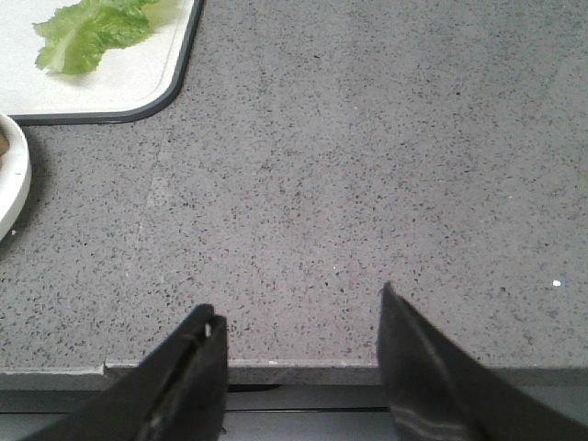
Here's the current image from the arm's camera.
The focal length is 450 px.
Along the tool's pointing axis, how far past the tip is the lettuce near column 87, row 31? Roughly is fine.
35 centimeters
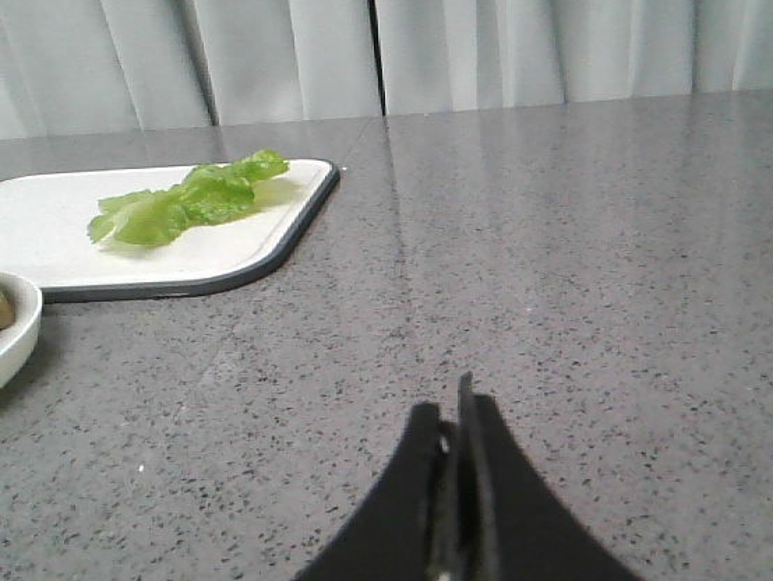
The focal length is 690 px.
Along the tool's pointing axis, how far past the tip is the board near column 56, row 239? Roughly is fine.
34 centimeters
